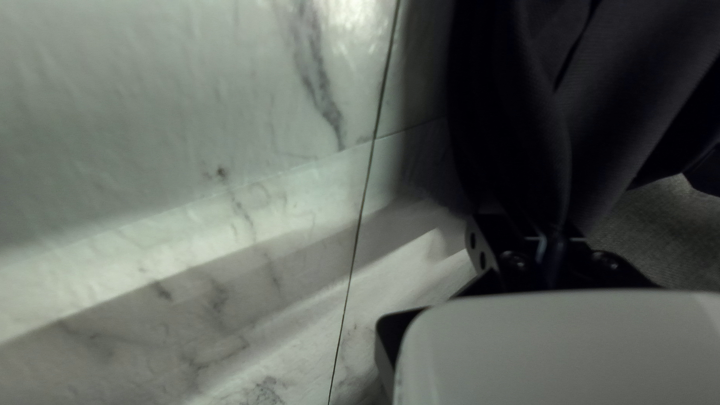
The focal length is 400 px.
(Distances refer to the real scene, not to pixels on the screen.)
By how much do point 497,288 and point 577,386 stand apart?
0.045 m

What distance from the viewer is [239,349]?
164 mm

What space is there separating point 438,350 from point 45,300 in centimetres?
9.1

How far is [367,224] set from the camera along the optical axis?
0.516ft

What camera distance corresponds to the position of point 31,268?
3.40 inches

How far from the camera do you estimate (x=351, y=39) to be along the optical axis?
9.6cm

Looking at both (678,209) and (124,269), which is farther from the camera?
(678,209)

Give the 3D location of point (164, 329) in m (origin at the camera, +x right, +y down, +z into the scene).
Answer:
(-0.059, 0.040, 0.127)

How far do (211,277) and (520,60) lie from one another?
0.362ft

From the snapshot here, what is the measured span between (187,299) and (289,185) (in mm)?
49

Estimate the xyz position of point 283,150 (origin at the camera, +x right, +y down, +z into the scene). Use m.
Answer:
(-0.018, -0.015, 0.106)

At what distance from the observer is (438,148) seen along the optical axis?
15.1 cm

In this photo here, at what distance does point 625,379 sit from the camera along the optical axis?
0.063 metres

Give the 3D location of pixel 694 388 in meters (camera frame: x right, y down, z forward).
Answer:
(0.054, 0.029, 0.062)

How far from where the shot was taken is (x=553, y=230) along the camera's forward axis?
124 millimetres

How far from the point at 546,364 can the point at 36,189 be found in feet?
0.323

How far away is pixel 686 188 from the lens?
0.350m

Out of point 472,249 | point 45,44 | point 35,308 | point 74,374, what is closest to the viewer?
point 45,44

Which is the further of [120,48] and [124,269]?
[124,269]

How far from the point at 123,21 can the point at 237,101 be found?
2.7 cm

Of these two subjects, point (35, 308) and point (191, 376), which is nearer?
point (35, 308)

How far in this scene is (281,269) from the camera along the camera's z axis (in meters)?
0.143

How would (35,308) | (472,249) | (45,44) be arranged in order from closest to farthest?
(45,44)
(35,308)
(472,249)
